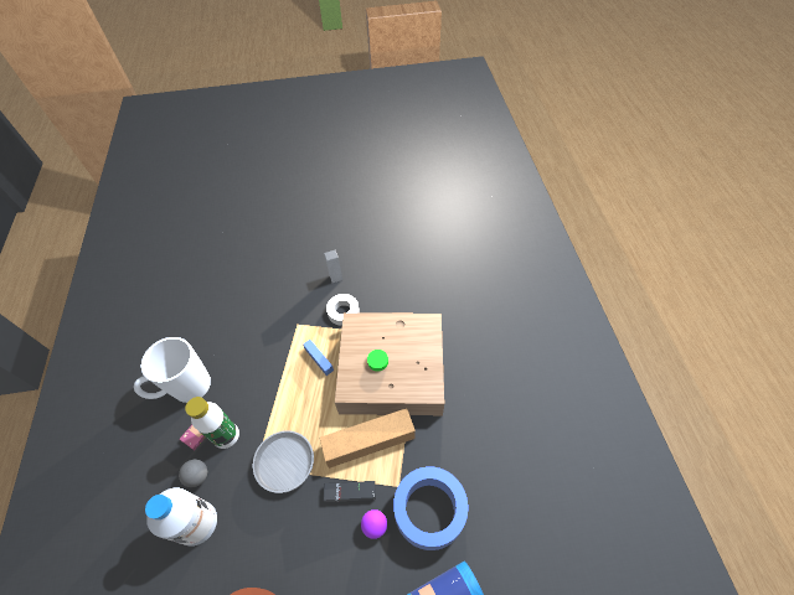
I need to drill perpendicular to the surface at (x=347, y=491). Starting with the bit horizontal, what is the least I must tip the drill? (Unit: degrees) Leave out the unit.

90

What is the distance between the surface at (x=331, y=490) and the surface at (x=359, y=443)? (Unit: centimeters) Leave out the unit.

8.4

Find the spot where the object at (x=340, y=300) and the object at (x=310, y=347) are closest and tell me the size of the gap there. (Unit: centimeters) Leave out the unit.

6.1

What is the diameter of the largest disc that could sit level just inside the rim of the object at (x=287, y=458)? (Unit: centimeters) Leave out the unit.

9.5

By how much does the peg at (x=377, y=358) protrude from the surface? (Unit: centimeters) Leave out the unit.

1.3

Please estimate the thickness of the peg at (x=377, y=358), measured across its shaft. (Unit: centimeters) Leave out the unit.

3.6

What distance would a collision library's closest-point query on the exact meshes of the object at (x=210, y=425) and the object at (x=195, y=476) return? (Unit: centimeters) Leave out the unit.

3.2

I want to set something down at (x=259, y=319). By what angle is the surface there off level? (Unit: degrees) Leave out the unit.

0

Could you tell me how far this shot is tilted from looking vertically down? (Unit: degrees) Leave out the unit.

34

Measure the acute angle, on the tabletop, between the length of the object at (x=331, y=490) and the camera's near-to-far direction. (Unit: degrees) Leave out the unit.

90

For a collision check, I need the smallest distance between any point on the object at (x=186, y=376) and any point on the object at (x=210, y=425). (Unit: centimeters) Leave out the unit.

6.2

